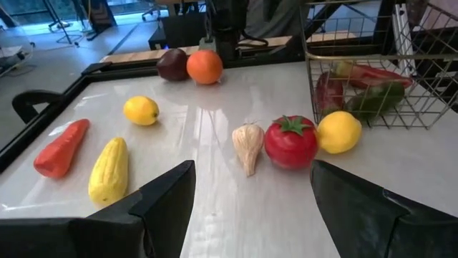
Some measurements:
### If the gripper fingers can only open to 0.1 metres, is the red tomato at column 291, row 140 narrow enough to fit between them?
(A) No
(B) Yes
B

### Left or right: which way does the white garlic travel to reach the yellow lemon in this shot?
(A) right
(B) left
A

### Does the white garlic come in wider than 0.016 metres?
(A) No
(B) Yes
B

### Camera directions only: what left/right, up/down and forward/back move takes the red tomato at column 291, row 140 to the white garlic at column 249, row 145?
(A) 0.047 metres to the right, 0.008 metres down, 0.035 metres forward
(B) 0.047 metres to the left, 0.008 metres down, 0.035 metres forward
B

